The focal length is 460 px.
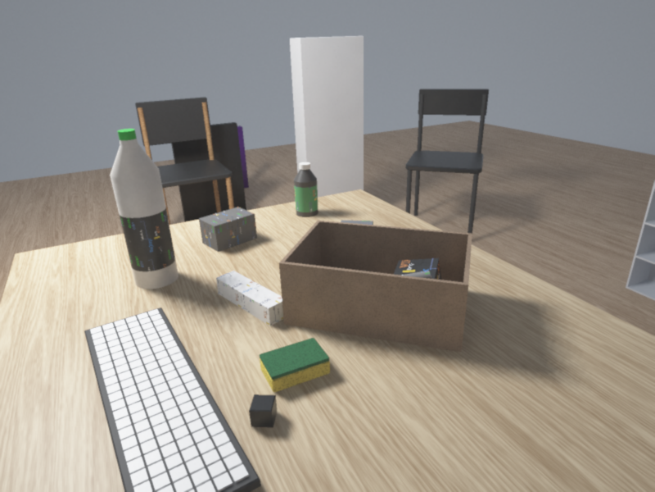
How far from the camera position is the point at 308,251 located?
86.9cm

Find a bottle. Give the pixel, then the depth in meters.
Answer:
(305, 192), 1.252 meters

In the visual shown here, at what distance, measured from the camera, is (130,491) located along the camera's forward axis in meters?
0.49

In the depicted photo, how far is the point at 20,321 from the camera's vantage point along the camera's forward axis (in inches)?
33.00

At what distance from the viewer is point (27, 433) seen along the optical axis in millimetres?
593

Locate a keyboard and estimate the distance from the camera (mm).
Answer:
(163, 412), 600 mm

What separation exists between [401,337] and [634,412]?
0.32 meters

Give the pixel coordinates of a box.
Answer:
[228,229]

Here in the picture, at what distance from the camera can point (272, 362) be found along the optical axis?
66.1 cm

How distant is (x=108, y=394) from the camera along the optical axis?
0.63m

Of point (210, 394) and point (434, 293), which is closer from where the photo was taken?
point (210, 394)

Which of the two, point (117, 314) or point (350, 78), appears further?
point (350, 78)

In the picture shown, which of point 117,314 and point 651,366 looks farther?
point 117,314

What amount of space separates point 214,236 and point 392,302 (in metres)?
0.53

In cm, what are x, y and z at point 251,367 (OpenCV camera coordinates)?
(-11.6, 18.6, 69.8)

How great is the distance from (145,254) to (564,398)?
2.496 feet

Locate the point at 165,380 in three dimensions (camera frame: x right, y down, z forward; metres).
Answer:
(-0.233, 0.193, 0.658)

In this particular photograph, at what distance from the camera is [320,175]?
2.90 metres

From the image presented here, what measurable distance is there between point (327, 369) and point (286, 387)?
0.07m

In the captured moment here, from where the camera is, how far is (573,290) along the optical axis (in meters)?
2.23
